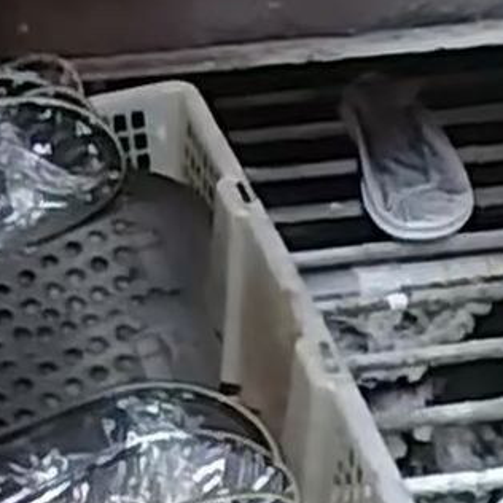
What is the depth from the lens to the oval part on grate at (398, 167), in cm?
117.5
